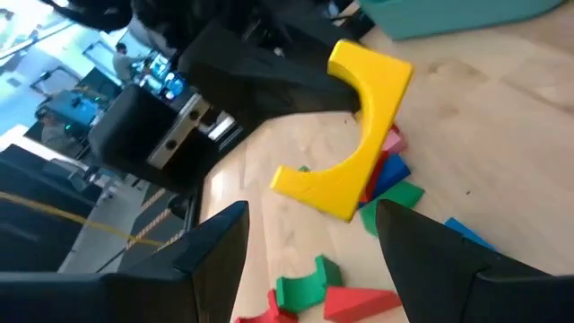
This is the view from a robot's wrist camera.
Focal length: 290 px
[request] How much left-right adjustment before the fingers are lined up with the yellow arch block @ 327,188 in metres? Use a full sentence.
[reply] The left/right displacement of the yellow arch block @ 327,188 relative to the tool tip is 0.003 m to the right.
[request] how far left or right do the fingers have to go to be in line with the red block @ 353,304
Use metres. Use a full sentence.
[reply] Centering the tool tip on the red block @ 353,304 calls for a sideways translation of 0.041 m to the right.
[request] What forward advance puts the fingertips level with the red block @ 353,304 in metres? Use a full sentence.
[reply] The axial distance from the jaws to the red block @ 353,304 is 0.084 m.
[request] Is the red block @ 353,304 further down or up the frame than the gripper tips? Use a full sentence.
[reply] In the frame, the red block @ 353,304 appears further down.
